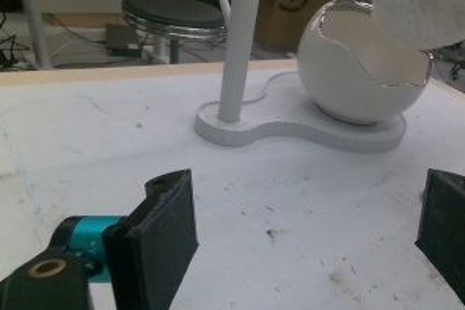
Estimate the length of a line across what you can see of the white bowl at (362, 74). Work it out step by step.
Actual size ≈ 12.5 cm
Edge pixels: (307, 25), (406, 108)
Apparent size = √((406 - 307)² + (108 - 25)²) = 129 px
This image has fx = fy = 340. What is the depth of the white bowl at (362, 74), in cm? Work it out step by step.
Depth = focal length × actual size / apparent size = 340 × 12.5 / 129 = 32.9 cm
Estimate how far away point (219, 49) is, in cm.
229.1
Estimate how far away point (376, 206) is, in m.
0.28
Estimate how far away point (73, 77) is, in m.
0.34
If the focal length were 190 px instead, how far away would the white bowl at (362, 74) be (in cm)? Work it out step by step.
Depth = focal length × actual size / apparent size = 190 × 12.5 / 129 = 18.4 cm
